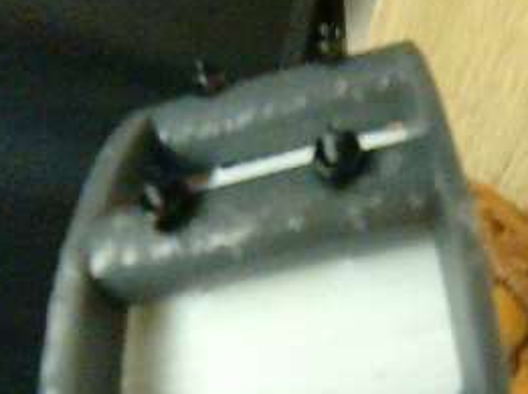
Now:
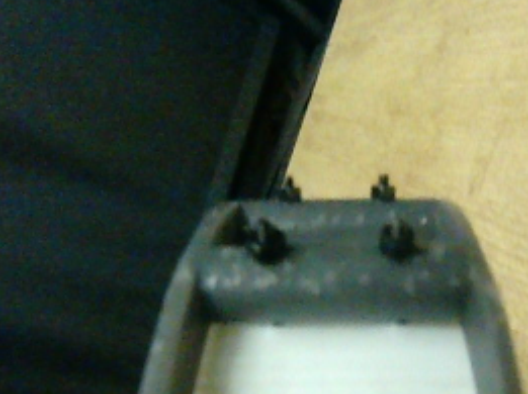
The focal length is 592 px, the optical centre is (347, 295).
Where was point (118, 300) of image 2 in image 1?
out of view
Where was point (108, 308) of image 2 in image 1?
out of view
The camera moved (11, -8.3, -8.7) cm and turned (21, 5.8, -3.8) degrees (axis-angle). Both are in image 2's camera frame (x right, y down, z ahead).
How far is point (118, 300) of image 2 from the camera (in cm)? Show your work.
In image 1: out of view, so can't triangulate
Estimated depth ≈ 57.7 cm
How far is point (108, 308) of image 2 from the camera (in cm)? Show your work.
In image 1: out of view, so can't triangulate
Estimated depth ≈ 57.4 cm
